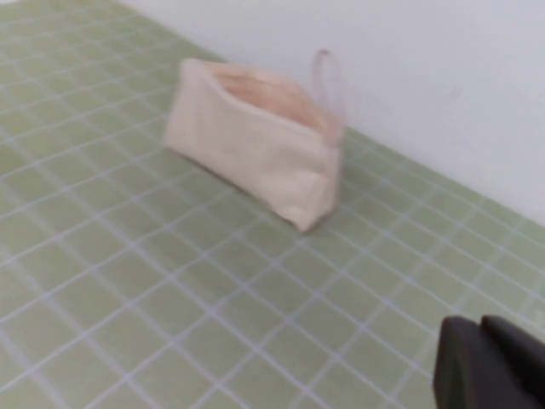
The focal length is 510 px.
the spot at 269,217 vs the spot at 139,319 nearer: the spot at 139,319
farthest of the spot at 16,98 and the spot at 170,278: the spot at 16,98
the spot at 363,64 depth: 64.9cm
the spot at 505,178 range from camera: 60.5cm
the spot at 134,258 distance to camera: 44.6cm
